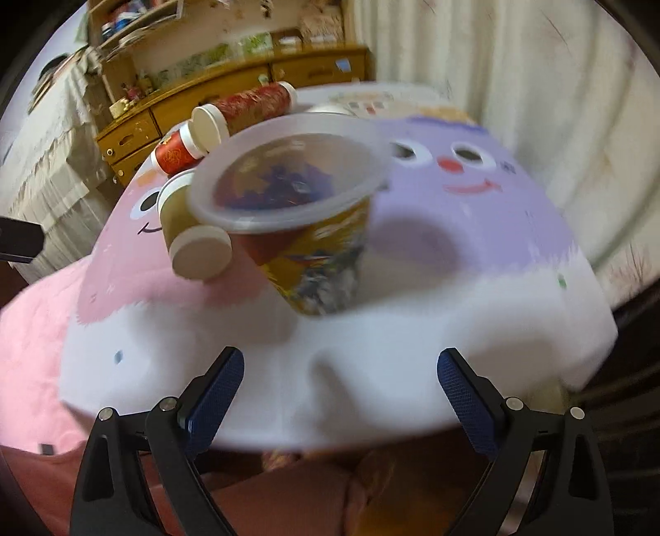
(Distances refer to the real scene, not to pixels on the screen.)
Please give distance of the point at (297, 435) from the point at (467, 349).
13.3 cm
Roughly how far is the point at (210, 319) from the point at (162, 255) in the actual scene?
11.7 cm
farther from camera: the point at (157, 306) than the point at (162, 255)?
No
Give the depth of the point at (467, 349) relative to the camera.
16.4 cm
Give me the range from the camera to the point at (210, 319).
18.9 cm
